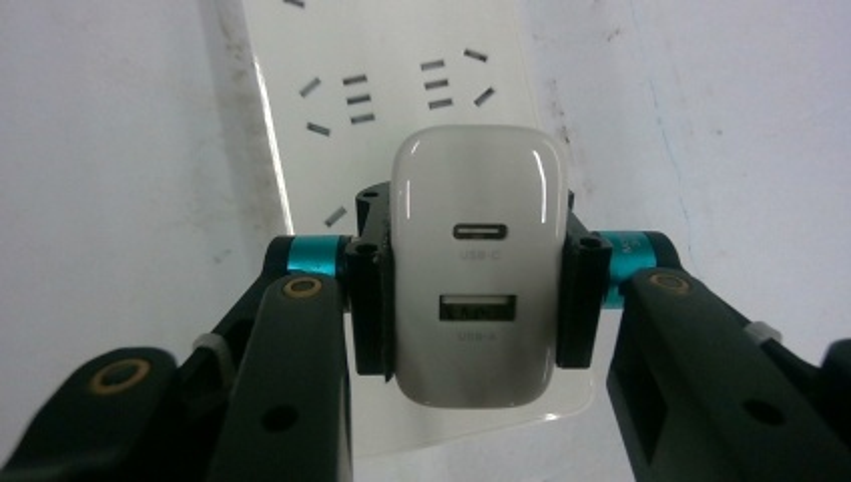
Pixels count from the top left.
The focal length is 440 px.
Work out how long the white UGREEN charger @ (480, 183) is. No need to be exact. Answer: About 59 mm, I think.
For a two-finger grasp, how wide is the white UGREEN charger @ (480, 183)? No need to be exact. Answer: 33 mm
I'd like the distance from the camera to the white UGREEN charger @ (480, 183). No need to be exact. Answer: Its depth is about 87 mm.
